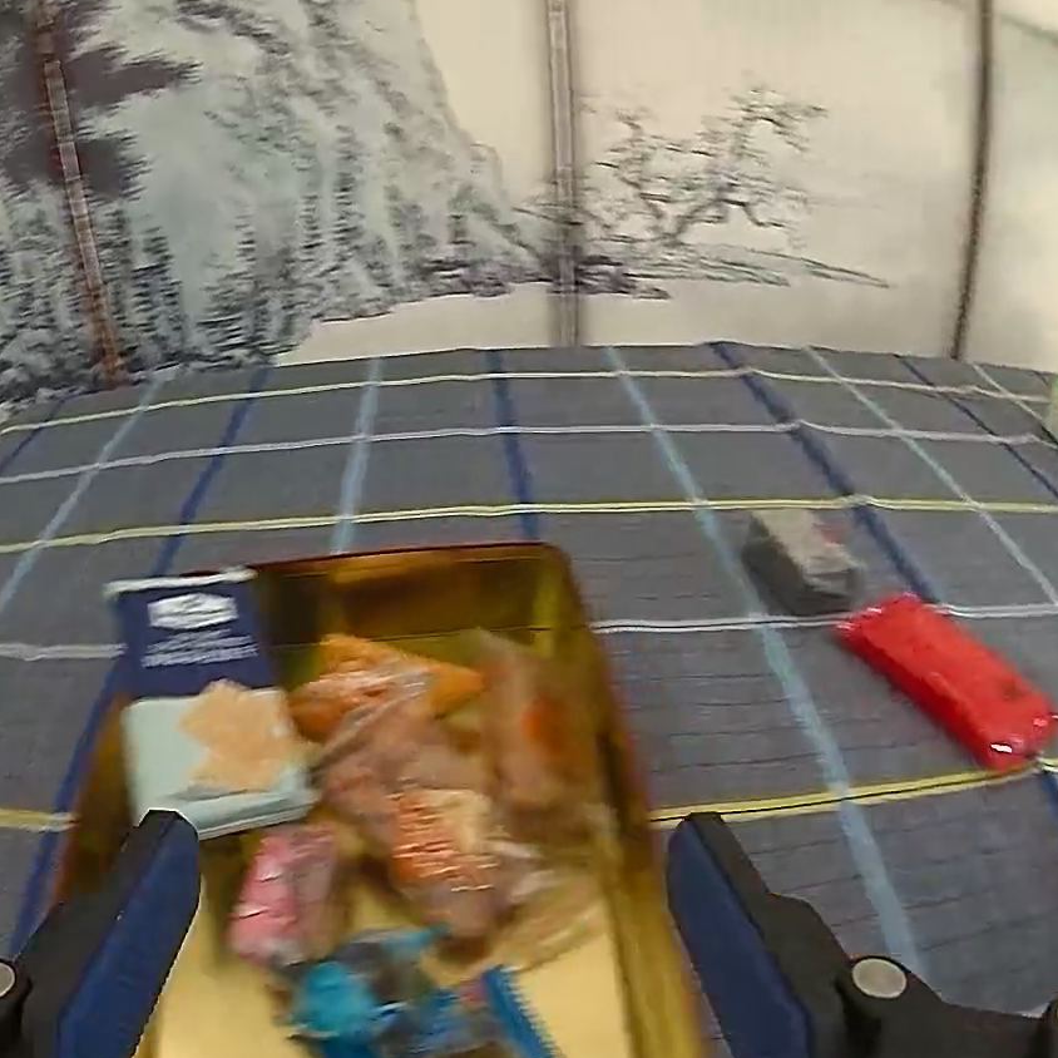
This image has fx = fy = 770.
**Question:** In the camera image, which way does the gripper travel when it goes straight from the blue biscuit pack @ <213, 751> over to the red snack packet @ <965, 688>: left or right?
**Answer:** Right

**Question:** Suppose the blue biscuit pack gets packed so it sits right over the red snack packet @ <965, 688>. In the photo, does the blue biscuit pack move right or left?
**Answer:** Right

